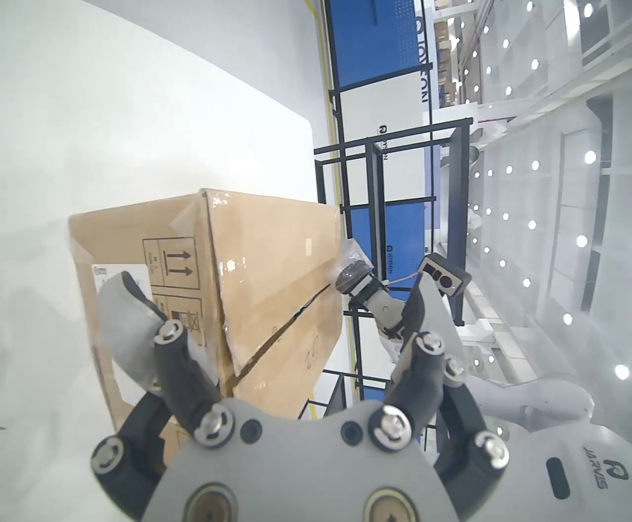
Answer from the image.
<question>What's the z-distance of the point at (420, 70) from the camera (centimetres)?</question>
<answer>About 236.3 centimetres from the camera.</answer>
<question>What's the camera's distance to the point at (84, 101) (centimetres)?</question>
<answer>It's roughly 19.6 centimetres from the lens.</answer>
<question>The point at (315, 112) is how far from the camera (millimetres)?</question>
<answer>It's roughly 2410 millimetres from the lens.</answer>
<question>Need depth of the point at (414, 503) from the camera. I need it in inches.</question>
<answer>1.7 inches.</answer>
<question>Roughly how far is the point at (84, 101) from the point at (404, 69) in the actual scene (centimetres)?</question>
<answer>My estimate is 322.3 centimetres.</answer>
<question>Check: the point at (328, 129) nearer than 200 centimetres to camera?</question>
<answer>no</answer>
